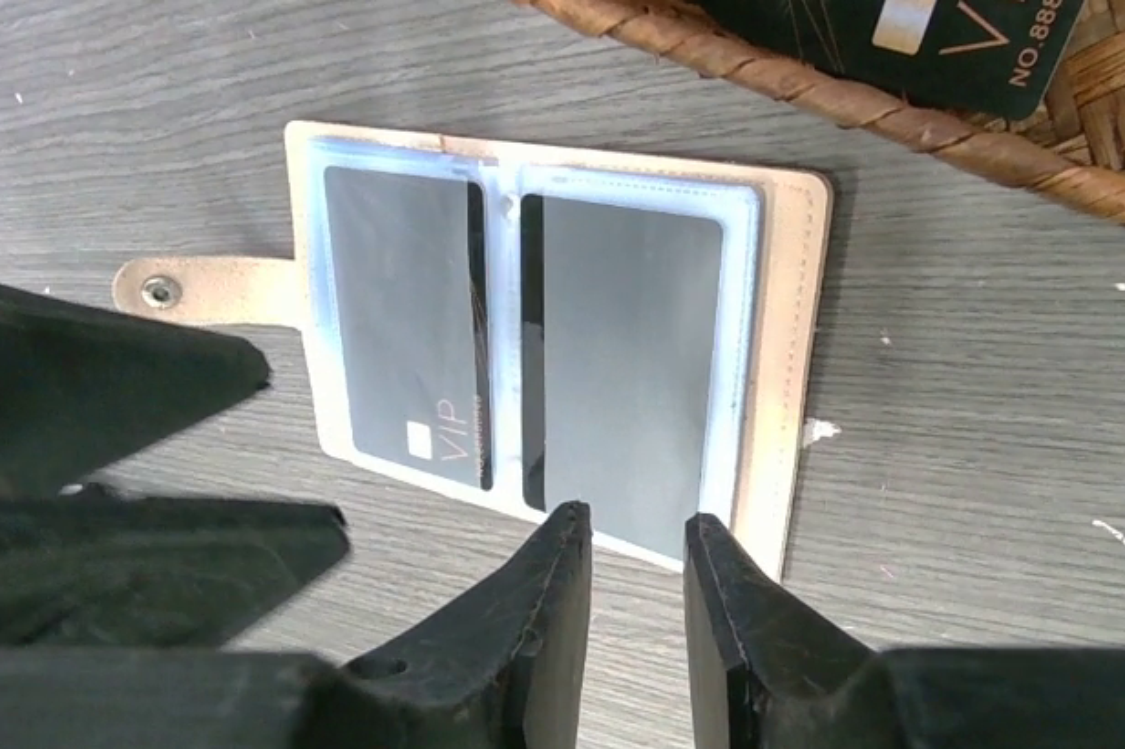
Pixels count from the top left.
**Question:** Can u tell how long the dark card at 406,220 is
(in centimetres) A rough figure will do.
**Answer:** It's 8 cm long.

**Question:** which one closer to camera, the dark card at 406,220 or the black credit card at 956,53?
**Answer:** Looks like the black credit card.

